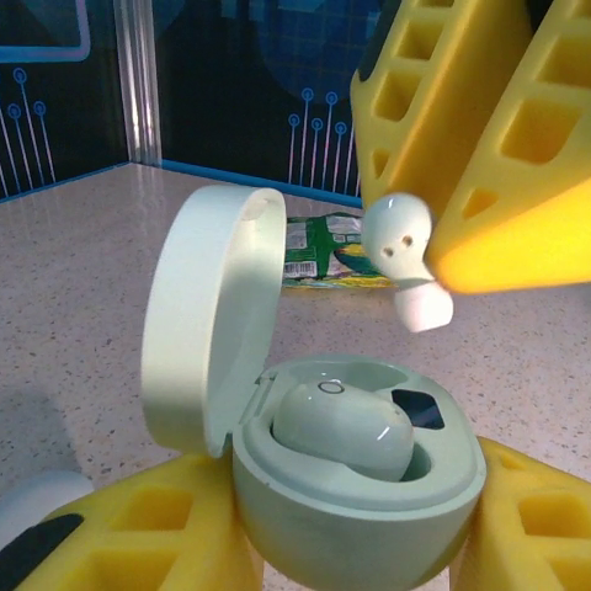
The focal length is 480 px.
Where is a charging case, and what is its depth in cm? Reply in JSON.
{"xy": [335, 528], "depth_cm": 5.7}
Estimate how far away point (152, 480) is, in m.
0.068
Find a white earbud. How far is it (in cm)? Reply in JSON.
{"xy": [335, 421], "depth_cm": 6.5}
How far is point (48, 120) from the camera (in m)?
0.623
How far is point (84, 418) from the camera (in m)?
0.278
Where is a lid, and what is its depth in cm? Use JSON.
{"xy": [218, 277], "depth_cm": 5.4}
